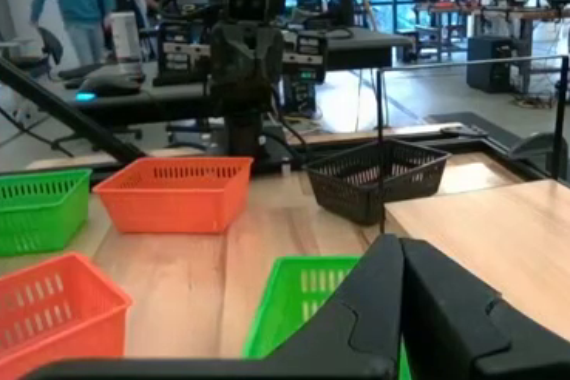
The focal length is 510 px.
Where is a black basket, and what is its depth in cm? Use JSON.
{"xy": [357, 195], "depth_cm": 55.8}
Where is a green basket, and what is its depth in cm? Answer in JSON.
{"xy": [39, 212], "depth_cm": 52.6}
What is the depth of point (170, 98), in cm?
100.1
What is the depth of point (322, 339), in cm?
6.3
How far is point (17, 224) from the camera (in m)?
0.526
